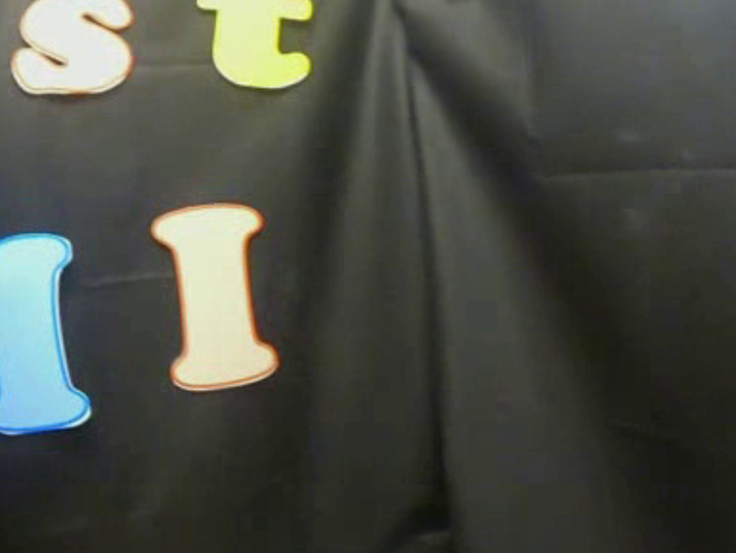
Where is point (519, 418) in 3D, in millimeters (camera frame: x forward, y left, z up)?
(850, -223, -229)

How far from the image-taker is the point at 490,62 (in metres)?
0.928

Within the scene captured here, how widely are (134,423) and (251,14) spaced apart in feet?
2.746

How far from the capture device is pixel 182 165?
0.937 m

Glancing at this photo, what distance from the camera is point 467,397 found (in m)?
0.908

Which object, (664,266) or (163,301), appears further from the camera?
(163,301)

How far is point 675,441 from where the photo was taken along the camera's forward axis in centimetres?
66.2

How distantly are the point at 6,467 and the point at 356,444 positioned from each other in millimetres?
560

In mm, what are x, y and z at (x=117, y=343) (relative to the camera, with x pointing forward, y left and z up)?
(836, 366, -101)

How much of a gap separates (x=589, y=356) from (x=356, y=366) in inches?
15.33

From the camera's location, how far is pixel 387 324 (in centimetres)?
101.6

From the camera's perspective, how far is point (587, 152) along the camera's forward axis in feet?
2.563

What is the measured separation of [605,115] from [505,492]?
2.075 ft

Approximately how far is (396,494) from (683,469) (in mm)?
488

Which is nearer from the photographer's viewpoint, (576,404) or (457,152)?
(576,404)

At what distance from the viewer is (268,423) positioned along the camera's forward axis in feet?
3.117

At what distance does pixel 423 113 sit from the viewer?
3.445 feet

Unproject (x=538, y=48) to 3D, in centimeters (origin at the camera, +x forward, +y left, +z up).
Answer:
(85.7, -25.7, 40.7)

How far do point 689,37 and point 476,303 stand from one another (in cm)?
55.2

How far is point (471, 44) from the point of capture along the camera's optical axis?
962 millimetres

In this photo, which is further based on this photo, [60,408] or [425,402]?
[425,402]
